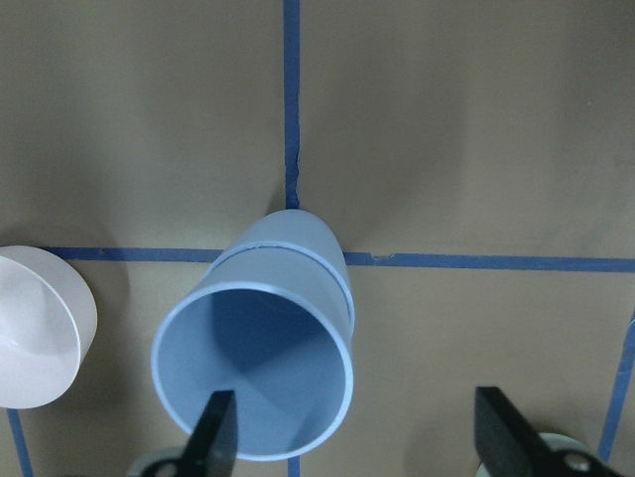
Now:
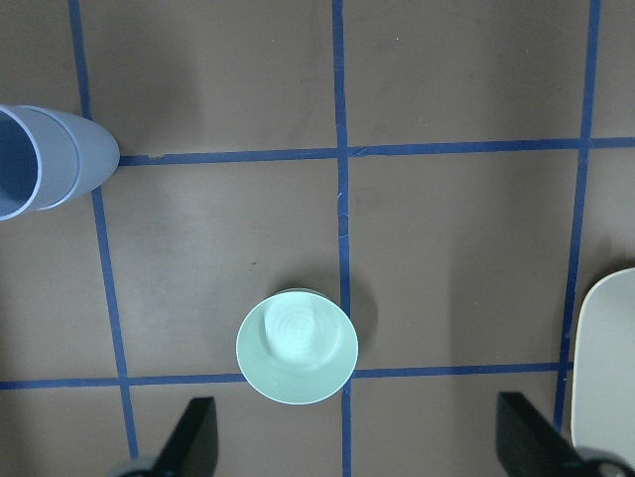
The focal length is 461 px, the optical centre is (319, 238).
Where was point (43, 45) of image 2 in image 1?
[239, 92]
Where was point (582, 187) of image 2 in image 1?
out of view
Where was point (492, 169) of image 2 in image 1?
out of view
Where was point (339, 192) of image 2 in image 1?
[633, 318]
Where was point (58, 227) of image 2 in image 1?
hidden
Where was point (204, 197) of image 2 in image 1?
[441, 311]
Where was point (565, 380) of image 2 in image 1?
out of view
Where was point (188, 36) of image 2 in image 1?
[460, 91]
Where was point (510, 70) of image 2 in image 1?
out of view
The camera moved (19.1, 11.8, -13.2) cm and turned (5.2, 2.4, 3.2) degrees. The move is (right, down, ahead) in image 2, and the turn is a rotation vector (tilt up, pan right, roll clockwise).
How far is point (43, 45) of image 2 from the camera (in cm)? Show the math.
Match in image 1: (239, 92)
Lens distortion: small
With the camera's turn undone = (239, 92) rotated by (-5.2, -2.4, -3.2) degrees = (214, 141)
Disparity in x = 214 − 43 = 171 px
Pixels from centre = 214 − 319 = -105 px
Depth = (focal length × move right − pixels from centre × move ahead) ÷ disparity = (461 × 19.1 − (-105) × (-13.2)) ÷ 171 = (8805.1 − 1386) ÷ 171 = 7419.1 ÷ 171 = 43.4 cm
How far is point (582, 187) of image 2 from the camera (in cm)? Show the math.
Match in image 1: out of view, so can't triangulate
Depth by eye ≈ 45.5 cm
